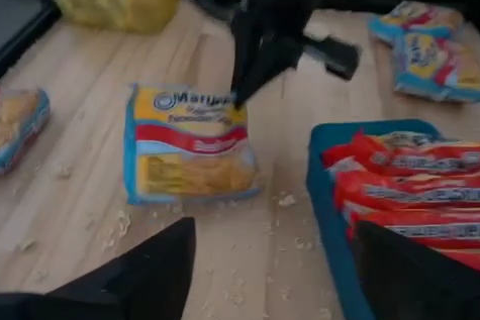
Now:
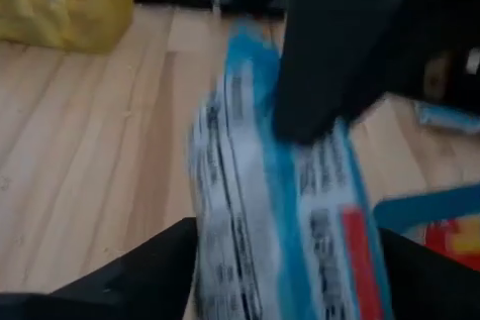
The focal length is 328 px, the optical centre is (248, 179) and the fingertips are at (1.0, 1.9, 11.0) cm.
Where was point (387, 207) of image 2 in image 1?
[325, 128]
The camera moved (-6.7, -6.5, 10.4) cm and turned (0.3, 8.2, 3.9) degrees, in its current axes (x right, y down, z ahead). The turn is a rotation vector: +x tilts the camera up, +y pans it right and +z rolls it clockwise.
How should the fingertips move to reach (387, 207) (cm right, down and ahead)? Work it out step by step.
Same point in image 1: (325, 128)
Lens distortion: small
Without the rotation = (325, 128) rotated by (-0.3, -8.2, -3.9) degrees = (273, 127)
Shift in x = 273 - 387 = -114 px
Pixels from centre = 273 - 248 = 25 px
Depth = (focal length * move right - pixels from centre * move ahead) / shift = (328 * (-6.7) - 25 * 10.4) / (-114) = (-2197.6 - 260) / (-114) = -2457.6 / (-114) = 21.6 cm
Right of the camera = (x - centre x) * depth / focal length = (387 - 248) * 21.6 / 328 = 9.2 cm
Down from the camera = (y - centre y) * depth / focal length = (207 - 179) * 21.6 / 328 = 1.8 cm
From the fingertips = (right, down, depth) - fingertips = (9.2, 1.8, 21.6) - (1.0, 1.9, 11.0) = (8.2, -0.1, 10.6) cm
Would closing now pinch that exact spot? no
